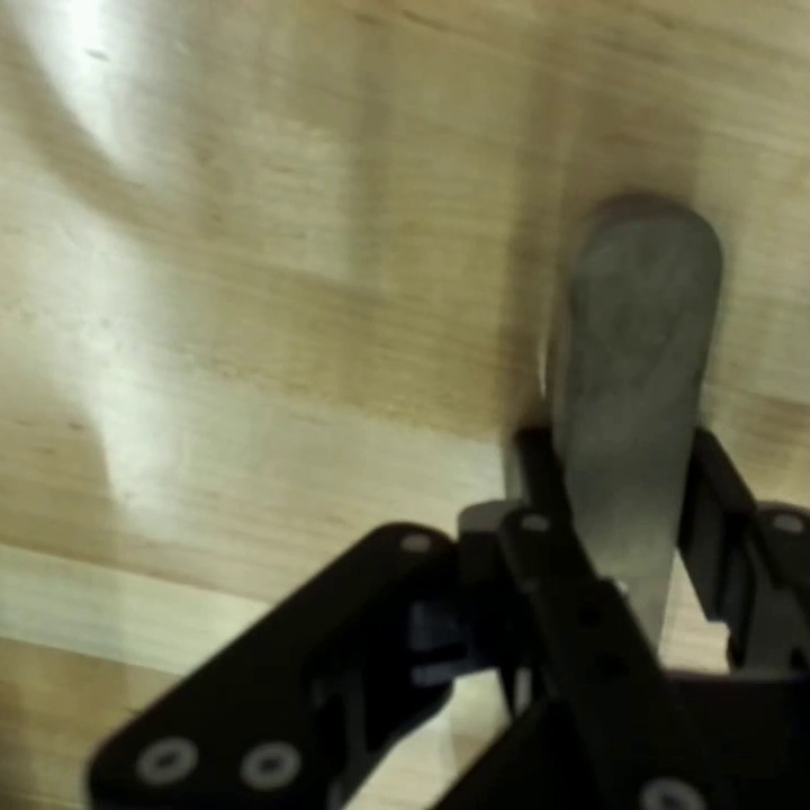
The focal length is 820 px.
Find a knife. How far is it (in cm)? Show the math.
Position in the image: (638, 336)
Opposite edges: (549, 404), (696, 428)
Size in pixels = sqrt((696 - 549)^2 + (428 - 404)^2) = 149 px
Actual size ≈ 2.7 cm
Distance = focal length * actual size / size in pixels = 820 * 2.7 / 149 = 14.9 cm
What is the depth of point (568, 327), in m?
0.146
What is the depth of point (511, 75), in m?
0.143
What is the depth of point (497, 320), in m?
0.161
